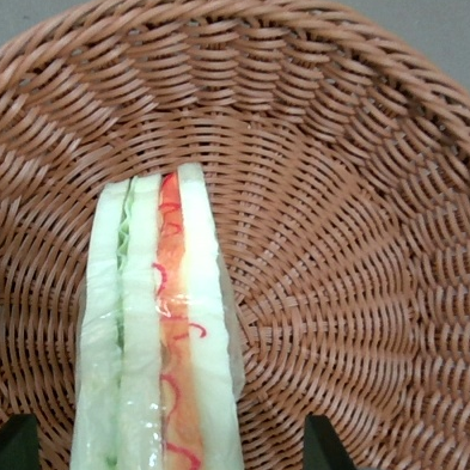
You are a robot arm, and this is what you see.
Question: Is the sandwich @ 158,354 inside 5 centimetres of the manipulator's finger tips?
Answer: yes

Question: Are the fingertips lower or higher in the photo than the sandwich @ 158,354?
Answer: lower

